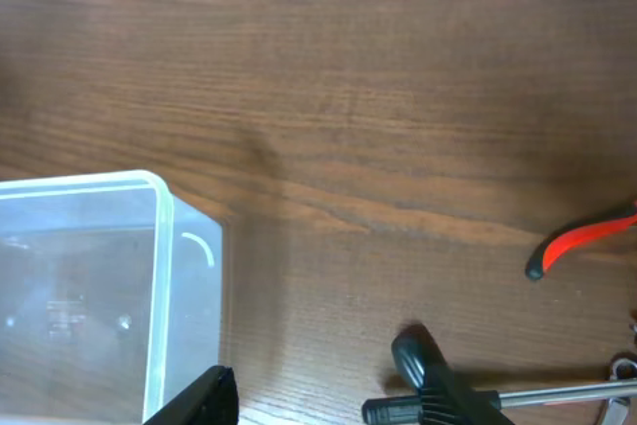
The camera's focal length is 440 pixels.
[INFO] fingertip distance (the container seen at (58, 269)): 37.0 centimetres
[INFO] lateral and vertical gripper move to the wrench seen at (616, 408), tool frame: 17.2 centimetres right / 12.3 centimetres down
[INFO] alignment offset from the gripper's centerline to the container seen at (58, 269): 23.4 centimetres left / 11.1 centimetres down
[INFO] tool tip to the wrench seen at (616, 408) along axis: 11.9 centimetres
